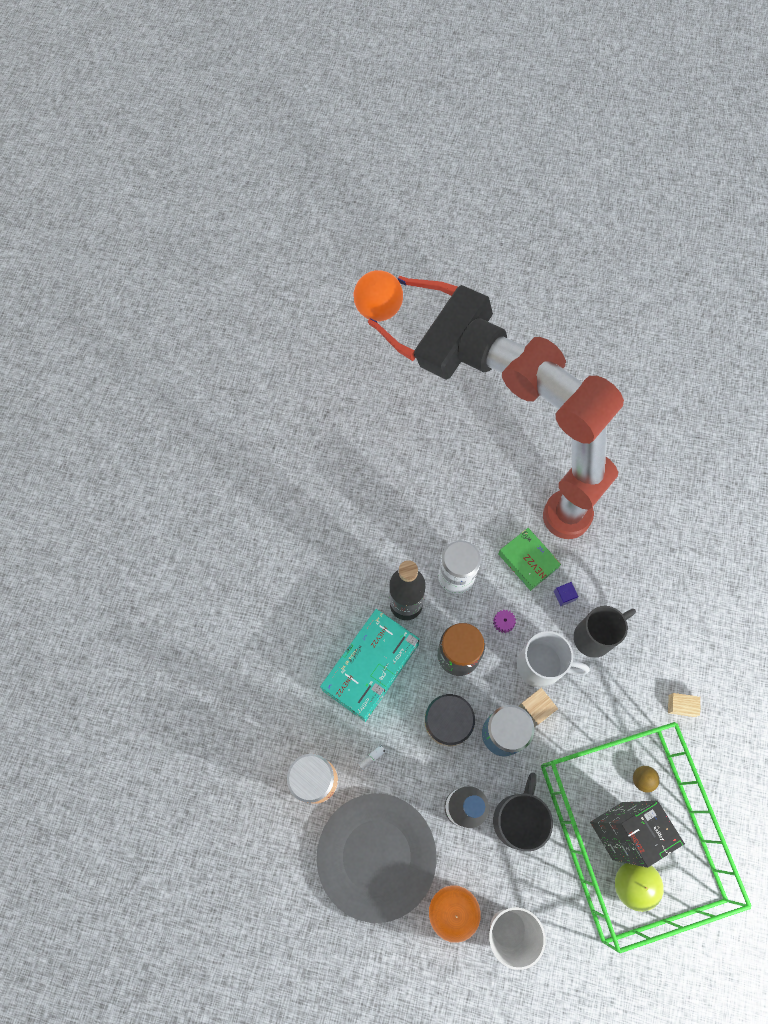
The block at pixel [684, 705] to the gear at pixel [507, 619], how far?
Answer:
I'd say 0.33m.
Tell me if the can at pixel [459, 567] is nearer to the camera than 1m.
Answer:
No.
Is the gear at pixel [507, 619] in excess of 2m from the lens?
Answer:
No.
